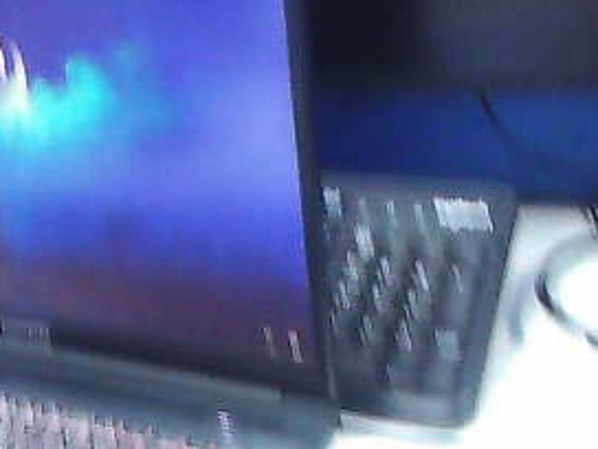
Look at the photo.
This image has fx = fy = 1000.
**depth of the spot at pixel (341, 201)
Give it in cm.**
about 59.4 centimeters

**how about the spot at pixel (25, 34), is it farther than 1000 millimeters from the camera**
no

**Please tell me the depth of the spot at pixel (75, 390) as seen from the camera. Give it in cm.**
about 52.4 centimeters

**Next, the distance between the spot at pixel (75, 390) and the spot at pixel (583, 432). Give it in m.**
about 0.251 meters

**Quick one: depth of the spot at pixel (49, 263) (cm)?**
about 51.3 centimeters

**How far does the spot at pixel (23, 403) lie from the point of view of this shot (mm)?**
about 517 millimeters

